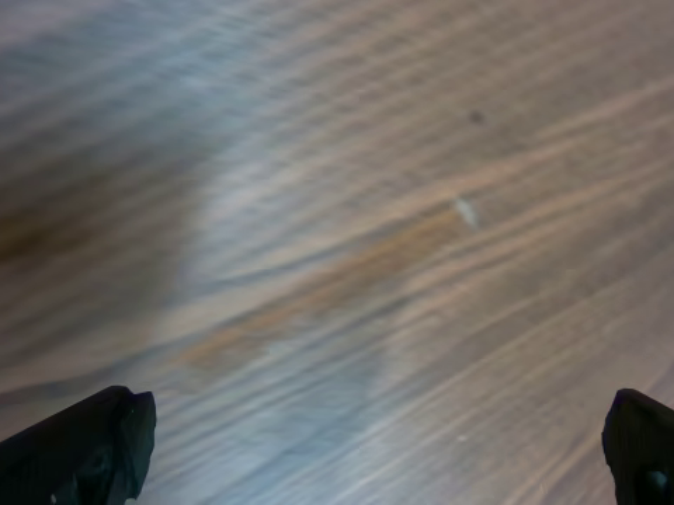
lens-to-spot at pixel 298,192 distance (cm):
16
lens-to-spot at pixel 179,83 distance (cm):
14
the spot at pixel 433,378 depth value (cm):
19
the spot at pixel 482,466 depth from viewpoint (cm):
21
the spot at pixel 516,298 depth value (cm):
20
